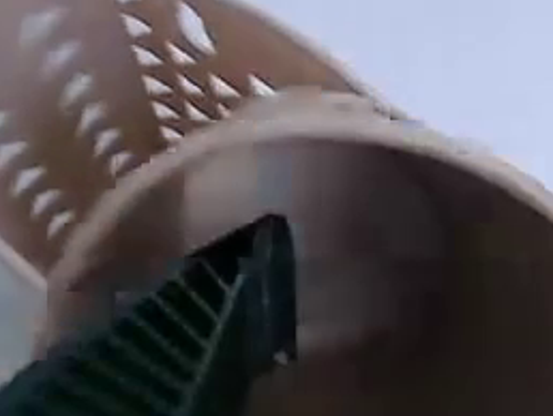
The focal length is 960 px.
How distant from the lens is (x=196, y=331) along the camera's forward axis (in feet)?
0.361

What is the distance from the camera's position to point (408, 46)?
1.208ft

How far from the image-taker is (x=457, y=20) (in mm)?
370

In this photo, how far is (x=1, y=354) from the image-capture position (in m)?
0.343

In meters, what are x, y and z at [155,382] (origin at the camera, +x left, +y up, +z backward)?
(0.012, -0.017, -0.102)

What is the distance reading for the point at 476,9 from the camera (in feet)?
1.215

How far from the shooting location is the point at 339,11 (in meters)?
0.375

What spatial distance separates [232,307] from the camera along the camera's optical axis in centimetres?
11.5

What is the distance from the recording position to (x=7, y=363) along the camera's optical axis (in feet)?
1.119

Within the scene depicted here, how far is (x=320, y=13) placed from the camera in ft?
1.232
